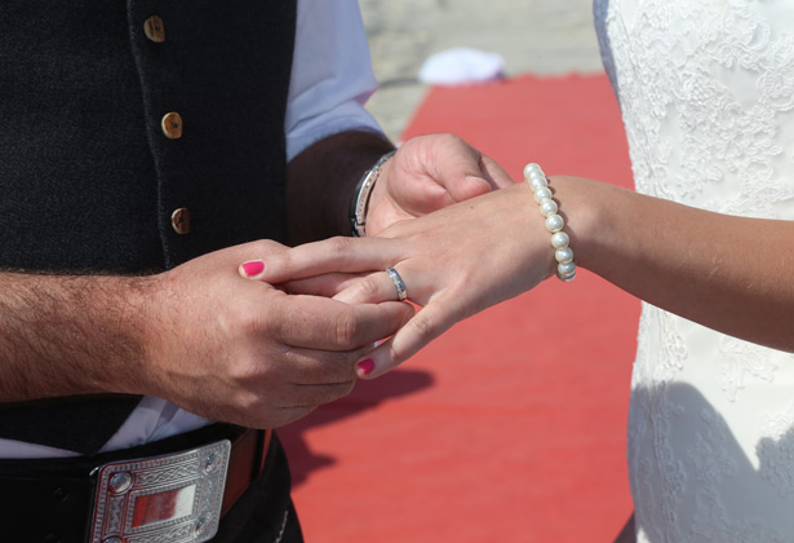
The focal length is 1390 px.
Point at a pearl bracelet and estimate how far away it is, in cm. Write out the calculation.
Location: (551, 221)
Edges: (532, 163), (572, 279)
Apparent size = sqrt((572 - 532)**2 + (279 - 163)**2) = 123 px
Actual size ~ 5.9 cm
Depth = focal length * actual size / apparent size = 1390 * 5.9 / 123 = 66.7 cm
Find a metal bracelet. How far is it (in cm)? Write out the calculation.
Location: (364, 197)
Edges: (353, 235), (389, 151)
Apparent size = sqrt((389 - 353)**2 + (235 - 151)**2) = 91 px
Actual size ~ 5.3 cm
Depth = focal length * actual size / apparent size = 1390 * 5.3 / 91 = 81.0 cm
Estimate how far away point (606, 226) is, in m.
0.671
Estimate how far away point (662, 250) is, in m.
0.673
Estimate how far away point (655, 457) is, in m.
0.851
